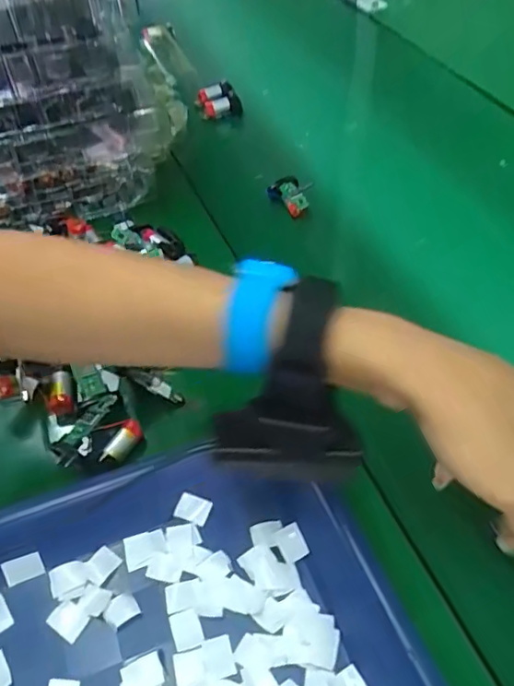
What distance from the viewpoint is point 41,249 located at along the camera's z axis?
0.788 ft

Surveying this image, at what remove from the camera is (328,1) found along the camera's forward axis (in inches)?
36.81

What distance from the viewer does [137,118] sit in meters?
0.47

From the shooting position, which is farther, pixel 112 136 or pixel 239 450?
pixel 112 136

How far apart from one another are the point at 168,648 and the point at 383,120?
2.970 ft

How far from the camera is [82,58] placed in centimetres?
42.7

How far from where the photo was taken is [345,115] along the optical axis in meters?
0.99

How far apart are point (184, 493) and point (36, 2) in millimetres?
374

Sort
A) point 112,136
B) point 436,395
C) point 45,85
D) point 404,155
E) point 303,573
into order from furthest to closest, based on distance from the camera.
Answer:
point 404,155 > point 112,136 > point 45,85 > point 303,573 > point 436,395

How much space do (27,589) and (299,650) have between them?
156mm

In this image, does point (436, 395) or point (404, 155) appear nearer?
point (436, 395)

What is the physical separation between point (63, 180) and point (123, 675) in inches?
15.40

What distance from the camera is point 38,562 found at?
31.1 centimetres

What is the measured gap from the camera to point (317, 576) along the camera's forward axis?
310 mm

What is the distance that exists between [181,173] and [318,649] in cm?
50.1

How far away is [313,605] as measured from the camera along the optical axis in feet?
0.99

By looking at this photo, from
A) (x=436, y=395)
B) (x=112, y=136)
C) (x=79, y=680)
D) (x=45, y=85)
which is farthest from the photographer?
(x=112, y=136)

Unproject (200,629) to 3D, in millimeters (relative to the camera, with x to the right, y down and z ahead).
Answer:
(-30, 154, 292)

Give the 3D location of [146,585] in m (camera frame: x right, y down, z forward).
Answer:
(-0.063, 0.138, 0.310)

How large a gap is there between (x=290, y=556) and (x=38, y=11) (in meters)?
0.43

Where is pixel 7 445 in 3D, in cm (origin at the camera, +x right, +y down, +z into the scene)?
(-17.8, 7.3, 38.8)

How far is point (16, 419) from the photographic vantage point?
0.39m

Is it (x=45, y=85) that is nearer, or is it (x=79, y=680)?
(x=79, y=680)
